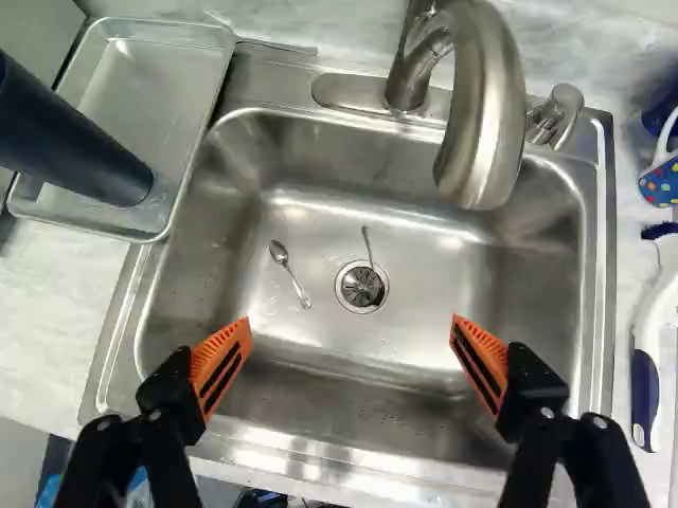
[request] An arm moving in from the image's left side grabs the first object it reaches horizontally. Which is it, the faucet near <477, 166> or the drain near <361, 285>?
[reply] The drain
[request] A person stands opposite the camera, facing it. Is 'reach left from the faucet near <477, 166>' the right advice for getting the drain near <361, 285>?
[reply] No
[request] If the spoon near <279, 253> were perfectly sharp in this shot, would any blur on the faucet near <477, 166> come from it being in front of the focus or behind the focus?
[reply] In front of the focus
[request] To set a sponge in the same half of the image as the metal tray near <144, 76>, should the robot put it in the left or right half?
[reply] Left
[request] Suppose a haze effect is added that grows stronger toward the top of the picture; which of the faucet near <477, 166> or the drain near <361, 285> looks hazier?
[reply] The faucet
[request] If detections are sorted by top-left-origin y in descending order, which comes first, the spoon near <279, 253> or the faucet near <477, 166>?
[reply] The spoon
